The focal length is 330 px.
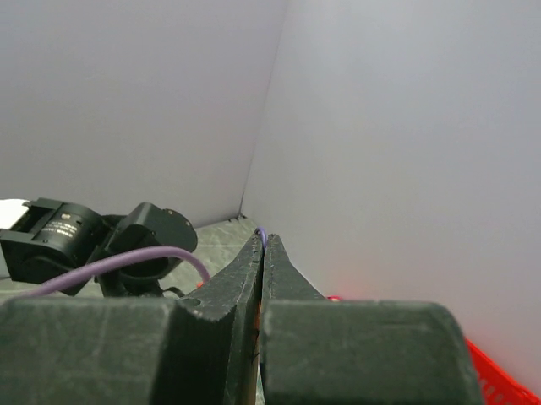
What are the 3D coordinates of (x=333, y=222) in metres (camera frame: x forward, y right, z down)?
(0.869, 0.148, 0.056)

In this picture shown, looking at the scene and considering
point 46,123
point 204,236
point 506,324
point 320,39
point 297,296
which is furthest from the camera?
point 204,236

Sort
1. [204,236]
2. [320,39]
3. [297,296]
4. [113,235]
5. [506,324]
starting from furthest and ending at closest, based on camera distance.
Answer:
[204,236]
[320,39]
[506,324]
[113,235]
[297,296]

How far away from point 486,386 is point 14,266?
769mm

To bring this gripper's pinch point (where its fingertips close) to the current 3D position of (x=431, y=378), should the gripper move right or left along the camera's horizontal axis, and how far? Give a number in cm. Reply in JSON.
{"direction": "right", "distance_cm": 1.9}

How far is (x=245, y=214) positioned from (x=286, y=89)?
0.48 meters

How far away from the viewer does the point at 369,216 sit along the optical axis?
777 mm

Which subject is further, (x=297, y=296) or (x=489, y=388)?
(x=489, y=388)

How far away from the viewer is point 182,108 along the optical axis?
0.81 metres

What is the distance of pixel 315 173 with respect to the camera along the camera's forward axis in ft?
2.89

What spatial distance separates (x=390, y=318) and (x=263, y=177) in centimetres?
103.1

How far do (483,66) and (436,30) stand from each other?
0.354ft

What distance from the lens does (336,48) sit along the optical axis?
75.0 centimetres

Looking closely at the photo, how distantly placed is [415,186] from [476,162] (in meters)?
0.12

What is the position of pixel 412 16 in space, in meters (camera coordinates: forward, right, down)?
(0.609, 0.252, -0.342)

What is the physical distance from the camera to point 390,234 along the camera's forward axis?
0.74m

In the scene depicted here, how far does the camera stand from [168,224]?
0.33 metres

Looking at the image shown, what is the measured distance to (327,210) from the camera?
877 millimetres

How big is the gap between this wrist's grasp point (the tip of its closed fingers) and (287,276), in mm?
55

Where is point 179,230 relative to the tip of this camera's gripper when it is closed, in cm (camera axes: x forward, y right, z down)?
(18.7, -9.3, 1.2)

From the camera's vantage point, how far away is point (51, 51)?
582 millimetres

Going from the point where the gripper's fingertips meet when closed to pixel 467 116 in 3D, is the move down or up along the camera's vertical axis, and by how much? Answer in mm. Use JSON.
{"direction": "up", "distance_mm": 165}

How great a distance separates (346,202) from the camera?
82.2 cm

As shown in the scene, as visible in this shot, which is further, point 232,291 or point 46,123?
point 46,123

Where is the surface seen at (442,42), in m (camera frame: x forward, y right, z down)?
(0.581, 0.293, -0.280)

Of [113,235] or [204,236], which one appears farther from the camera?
[204,236]

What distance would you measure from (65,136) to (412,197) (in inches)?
28.67
